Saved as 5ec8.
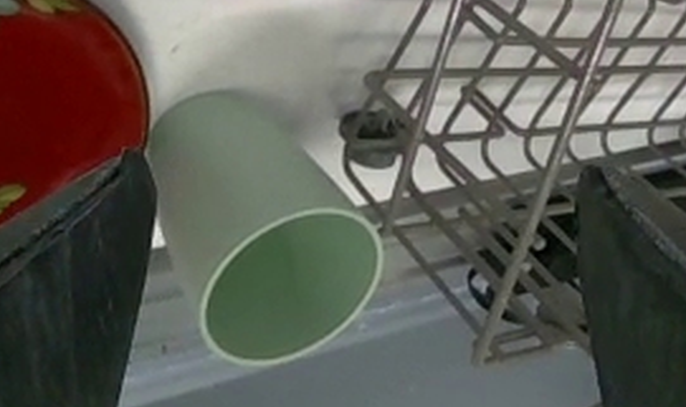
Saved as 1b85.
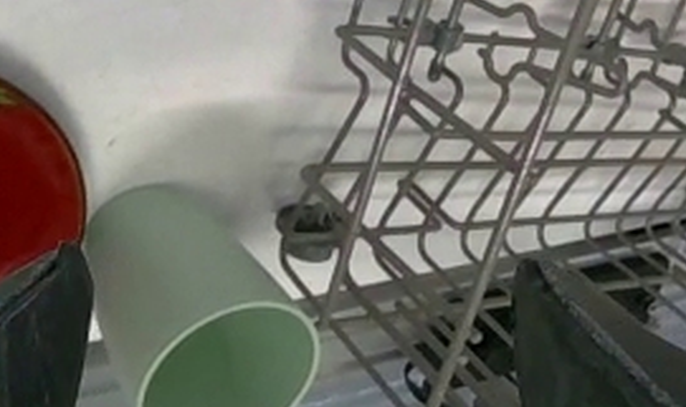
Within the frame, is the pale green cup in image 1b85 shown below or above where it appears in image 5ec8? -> below
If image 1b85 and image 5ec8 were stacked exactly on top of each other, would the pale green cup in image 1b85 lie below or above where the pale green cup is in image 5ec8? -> below
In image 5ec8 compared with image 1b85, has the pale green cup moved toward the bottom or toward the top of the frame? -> toward the top
